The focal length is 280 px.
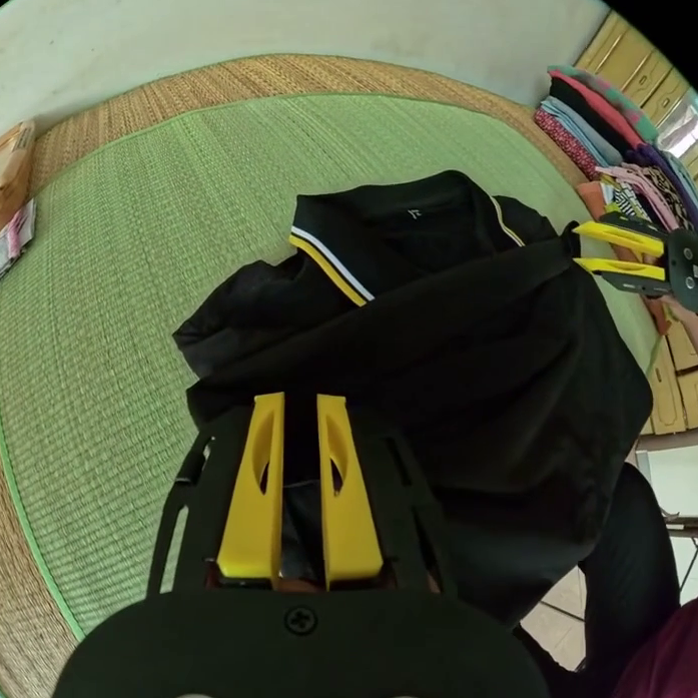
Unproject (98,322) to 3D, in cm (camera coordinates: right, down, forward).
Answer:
(-31.7, -5.2, 27.3)

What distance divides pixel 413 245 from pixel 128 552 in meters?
0.546

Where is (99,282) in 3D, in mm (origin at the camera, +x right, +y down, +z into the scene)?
(-335, -113, 291)

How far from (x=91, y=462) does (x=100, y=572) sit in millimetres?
137

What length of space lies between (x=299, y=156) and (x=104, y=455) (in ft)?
1.839

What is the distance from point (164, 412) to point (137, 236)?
0.898 feet

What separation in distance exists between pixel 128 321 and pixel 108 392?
9.3 cm

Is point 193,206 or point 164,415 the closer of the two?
point 164,415

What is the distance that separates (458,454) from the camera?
30.0cm

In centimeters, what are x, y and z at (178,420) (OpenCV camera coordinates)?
(-18.5, 7.2, 26.3)

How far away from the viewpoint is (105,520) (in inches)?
7.59

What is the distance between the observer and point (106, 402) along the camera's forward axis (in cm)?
24.4

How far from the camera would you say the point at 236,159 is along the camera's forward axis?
42.6 centimetres

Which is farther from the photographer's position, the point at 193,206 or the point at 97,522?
the point at 193,206

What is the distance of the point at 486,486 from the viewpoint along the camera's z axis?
0.288 m

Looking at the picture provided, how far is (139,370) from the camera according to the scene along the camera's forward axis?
0.270 meters

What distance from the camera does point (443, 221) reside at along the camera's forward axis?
0.455 m

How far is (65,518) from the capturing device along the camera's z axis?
173mm

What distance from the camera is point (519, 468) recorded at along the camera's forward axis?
0.310 meters

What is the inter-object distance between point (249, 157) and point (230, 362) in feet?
1.313

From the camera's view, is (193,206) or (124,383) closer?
(124,383)
